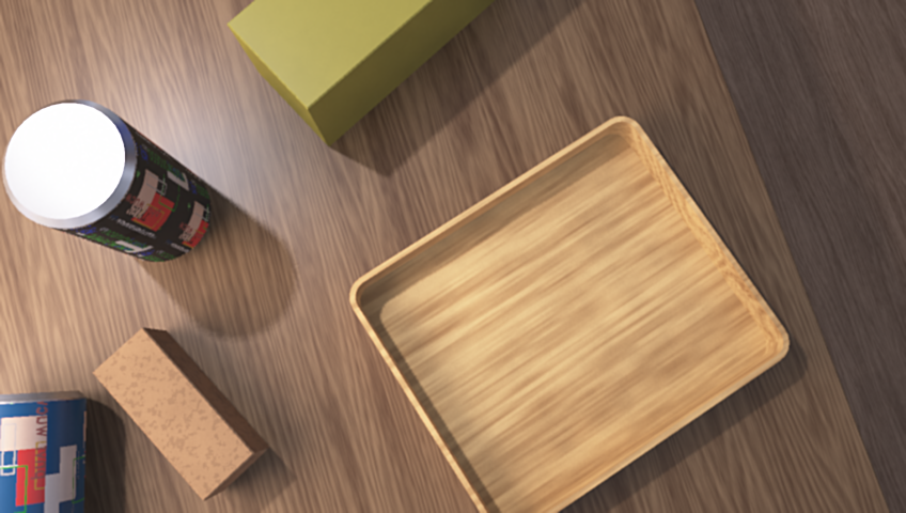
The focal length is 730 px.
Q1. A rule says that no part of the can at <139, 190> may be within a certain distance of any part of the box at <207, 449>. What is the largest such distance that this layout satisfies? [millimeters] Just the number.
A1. 44

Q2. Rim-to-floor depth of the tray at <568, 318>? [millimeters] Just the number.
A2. 24

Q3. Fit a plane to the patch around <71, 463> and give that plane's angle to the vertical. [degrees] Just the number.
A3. 11

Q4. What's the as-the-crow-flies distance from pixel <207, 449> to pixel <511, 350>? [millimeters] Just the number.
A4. 189

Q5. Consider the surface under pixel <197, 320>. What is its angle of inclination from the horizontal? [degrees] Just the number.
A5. 0

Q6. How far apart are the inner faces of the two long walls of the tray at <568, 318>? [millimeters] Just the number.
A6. 171

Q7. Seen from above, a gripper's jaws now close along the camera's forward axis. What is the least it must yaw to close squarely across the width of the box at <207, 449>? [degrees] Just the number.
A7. 46

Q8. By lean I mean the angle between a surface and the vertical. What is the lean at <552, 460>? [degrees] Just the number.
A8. 90

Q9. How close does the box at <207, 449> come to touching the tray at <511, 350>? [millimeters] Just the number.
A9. 90

